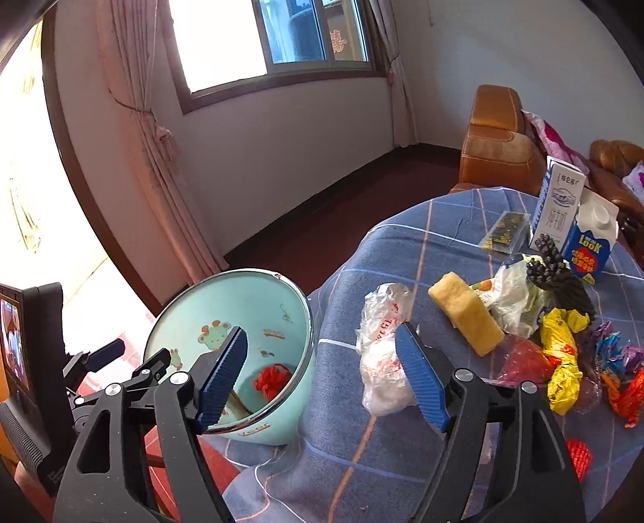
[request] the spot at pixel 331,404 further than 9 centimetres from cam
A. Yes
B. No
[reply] A
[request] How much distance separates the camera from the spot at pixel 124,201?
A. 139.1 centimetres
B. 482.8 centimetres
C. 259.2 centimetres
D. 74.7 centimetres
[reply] D
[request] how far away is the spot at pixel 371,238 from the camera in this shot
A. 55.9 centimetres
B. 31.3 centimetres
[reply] B
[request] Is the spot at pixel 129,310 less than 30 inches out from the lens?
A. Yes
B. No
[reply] B
